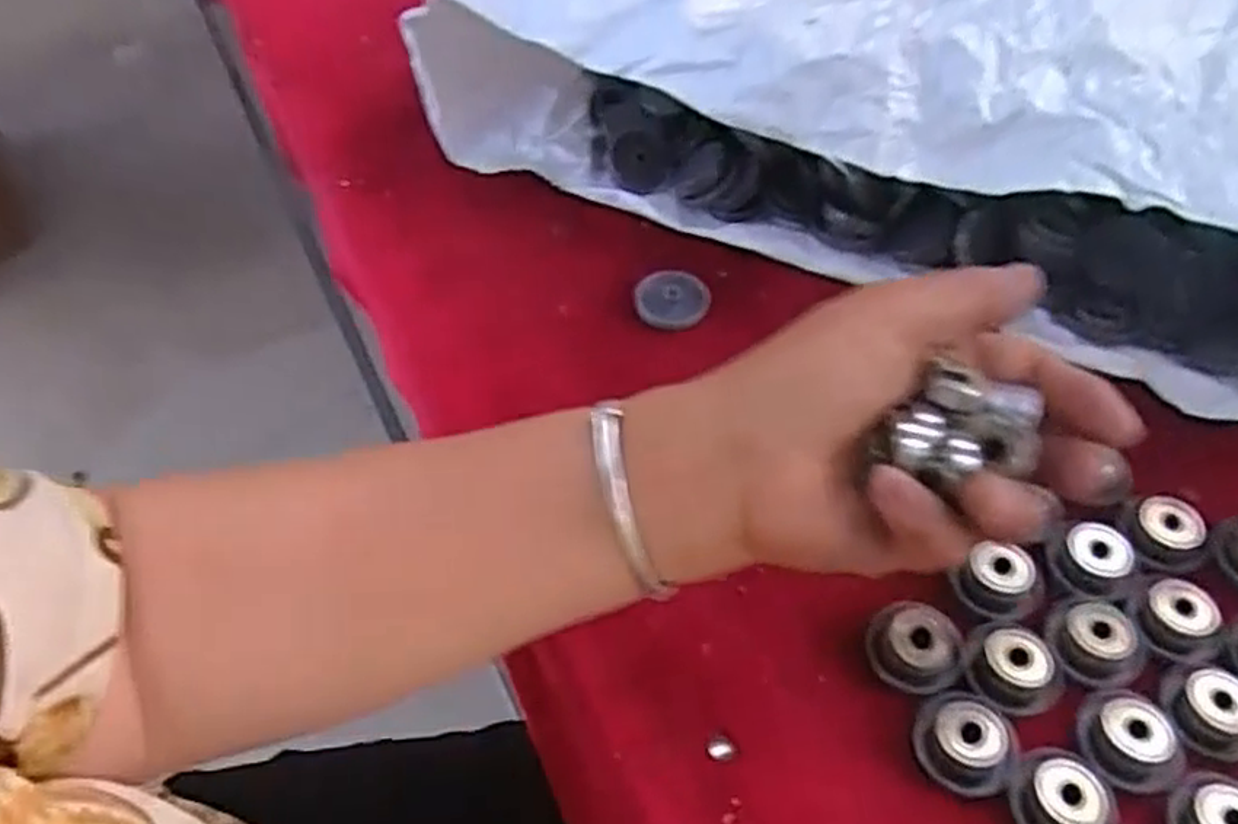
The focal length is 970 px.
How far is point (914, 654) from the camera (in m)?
0.339
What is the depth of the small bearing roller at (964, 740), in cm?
32.7
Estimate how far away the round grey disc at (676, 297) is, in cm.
45.6
